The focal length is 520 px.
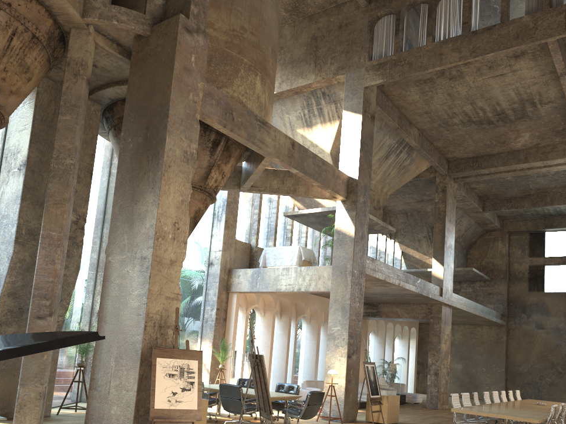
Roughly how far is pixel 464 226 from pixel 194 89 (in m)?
20.6

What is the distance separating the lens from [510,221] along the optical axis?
89.1 ft

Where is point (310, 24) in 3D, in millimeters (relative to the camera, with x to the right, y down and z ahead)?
(803, -5490, 16168)

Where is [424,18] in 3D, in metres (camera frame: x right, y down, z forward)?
(3.67, -4.98, 14.27)

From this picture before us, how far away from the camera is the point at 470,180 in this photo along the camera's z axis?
20.5m

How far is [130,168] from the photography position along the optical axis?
7.97 m

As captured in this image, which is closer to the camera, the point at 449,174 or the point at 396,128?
the point at 396,128

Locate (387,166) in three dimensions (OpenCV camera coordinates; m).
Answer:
(3.70, -1.59, 18.65)

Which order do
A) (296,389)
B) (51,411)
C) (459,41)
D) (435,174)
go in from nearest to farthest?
(51,411), (296,389), (459,41), (435,174)

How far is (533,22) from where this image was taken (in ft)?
39.8

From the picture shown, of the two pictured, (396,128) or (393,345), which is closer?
(396,128)

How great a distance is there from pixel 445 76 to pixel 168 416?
12.0 metres

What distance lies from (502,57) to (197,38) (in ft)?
28.5

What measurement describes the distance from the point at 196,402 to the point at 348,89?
34.1 ft

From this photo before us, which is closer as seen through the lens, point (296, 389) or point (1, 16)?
point (1, 16)

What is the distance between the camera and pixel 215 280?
15772 millimetres

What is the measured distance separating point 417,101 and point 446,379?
10052 mm

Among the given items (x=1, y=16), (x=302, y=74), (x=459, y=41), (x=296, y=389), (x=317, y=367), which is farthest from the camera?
(x=317, y=367)

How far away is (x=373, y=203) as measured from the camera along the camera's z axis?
18.6m

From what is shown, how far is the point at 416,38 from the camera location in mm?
18870

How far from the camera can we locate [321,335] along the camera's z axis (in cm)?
2036

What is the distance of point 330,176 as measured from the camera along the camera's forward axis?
13113mm

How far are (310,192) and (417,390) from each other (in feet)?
60.2
